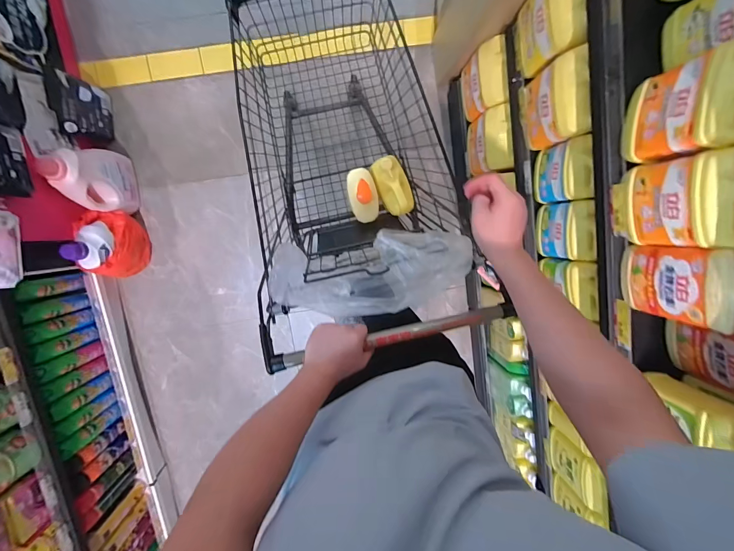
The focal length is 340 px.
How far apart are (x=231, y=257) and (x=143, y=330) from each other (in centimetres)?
48.6

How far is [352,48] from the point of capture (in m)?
0.921

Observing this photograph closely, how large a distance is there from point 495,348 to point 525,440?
0.320 m

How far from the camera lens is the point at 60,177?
3.294 feet

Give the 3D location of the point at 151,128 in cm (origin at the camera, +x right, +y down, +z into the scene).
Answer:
(-83.5, -56.8, 131.6)

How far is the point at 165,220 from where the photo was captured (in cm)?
137.0

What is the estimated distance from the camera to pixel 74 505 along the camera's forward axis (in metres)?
1.050

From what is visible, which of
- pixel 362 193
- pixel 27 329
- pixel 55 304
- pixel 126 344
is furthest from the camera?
pixel 126 344

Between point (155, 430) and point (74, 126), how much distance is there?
119.3 centimetres

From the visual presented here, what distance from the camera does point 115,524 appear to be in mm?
1181

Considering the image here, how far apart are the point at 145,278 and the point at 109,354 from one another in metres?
0.353

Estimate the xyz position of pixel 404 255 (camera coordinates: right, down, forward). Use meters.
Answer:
(0.064, -0.034, 0.578)

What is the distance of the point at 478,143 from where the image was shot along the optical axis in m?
1.156

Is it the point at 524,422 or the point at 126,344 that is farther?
the point at 126,344

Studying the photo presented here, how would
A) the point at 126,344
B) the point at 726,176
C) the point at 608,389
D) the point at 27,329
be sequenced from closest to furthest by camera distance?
the point at 608,389
the point at 726,176
the point at 27,329
the point at 126,344

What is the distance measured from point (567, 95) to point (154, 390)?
5.684ft

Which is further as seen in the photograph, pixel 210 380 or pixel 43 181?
pixel 210 380

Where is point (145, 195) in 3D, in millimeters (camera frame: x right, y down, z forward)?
(-874, -316, 1339)

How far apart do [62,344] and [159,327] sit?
343 mm

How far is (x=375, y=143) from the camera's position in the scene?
99.7 cm

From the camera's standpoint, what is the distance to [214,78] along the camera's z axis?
1264 millimetres

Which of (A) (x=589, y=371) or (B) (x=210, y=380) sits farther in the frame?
(B) (x=210, y=380)

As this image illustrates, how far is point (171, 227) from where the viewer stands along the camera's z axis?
137.8 cm
